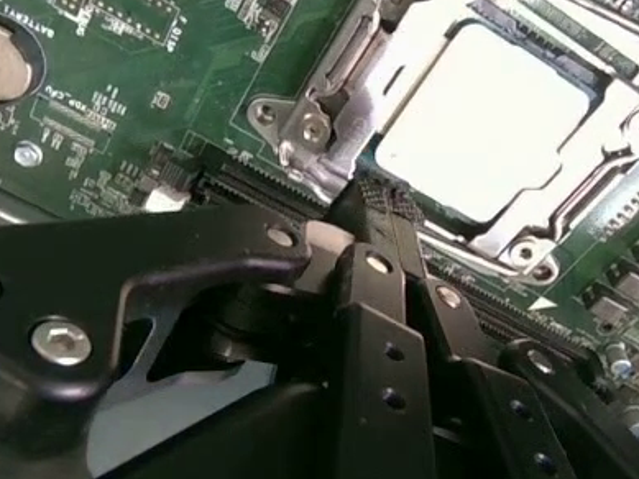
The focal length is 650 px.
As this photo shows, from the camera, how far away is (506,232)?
0.180 m

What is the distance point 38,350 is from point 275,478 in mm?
29

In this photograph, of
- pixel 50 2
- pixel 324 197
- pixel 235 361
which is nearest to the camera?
pixel 235 361

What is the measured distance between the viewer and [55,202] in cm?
19.4

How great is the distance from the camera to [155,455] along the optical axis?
2.66 inches

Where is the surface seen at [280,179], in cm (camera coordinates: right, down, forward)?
(-1.1, -1.7, 18.3)

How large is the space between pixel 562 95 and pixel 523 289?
65mm

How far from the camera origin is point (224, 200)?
18.3 cm

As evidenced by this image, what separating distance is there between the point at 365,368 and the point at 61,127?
0.131 m

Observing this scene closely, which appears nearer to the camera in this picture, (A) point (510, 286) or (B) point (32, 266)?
(B) point (32, 266)

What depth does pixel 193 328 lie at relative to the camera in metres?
0.106

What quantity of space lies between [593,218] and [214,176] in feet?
0.349

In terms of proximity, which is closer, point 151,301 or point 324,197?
point 151,301

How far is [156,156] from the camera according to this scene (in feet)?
0.582

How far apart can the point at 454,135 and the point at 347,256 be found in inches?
2.40

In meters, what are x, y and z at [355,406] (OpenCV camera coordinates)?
(0.004, 0.020, 0.077)

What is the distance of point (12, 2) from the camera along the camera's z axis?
162 mm

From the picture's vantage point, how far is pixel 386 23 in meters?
0.154

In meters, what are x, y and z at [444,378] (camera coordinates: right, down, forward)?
(0.020, 0.022, 0.103)

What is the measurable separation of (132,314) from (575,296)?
0.502ft

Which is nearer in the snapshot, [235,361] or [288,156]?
[235,361]

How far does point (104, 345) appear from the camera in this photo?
7.2cm

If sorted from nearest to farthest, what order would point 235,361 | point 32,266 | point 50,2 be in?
point 32,266 < point 235,361 < point 50,2
